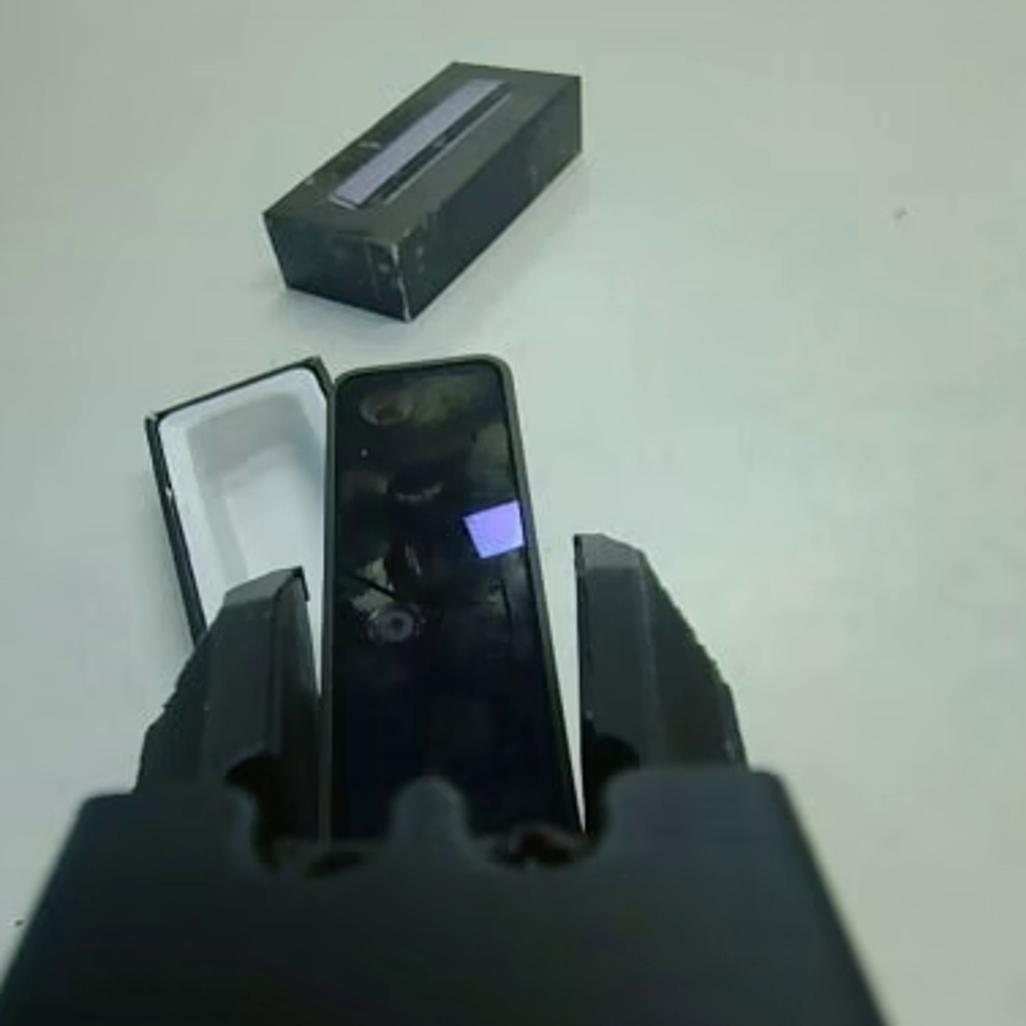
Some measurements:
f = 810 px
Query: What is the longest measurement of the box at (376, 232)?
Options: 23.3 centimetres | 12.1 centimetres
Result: 12.1 centimetres
